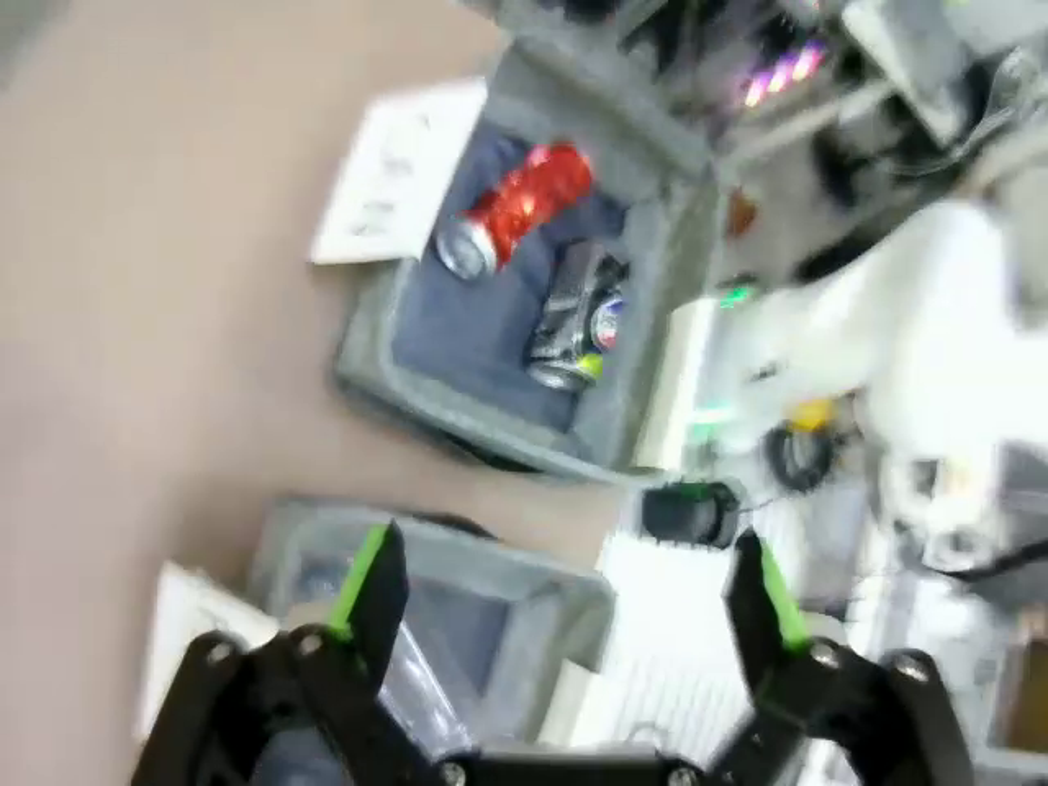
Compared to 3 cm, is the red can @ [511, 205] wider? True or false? true
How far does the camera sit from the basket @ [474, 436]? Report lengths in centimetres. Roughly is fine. 33 cm
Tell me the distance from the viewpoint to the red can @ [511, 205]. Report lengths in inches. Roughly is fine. 16 in
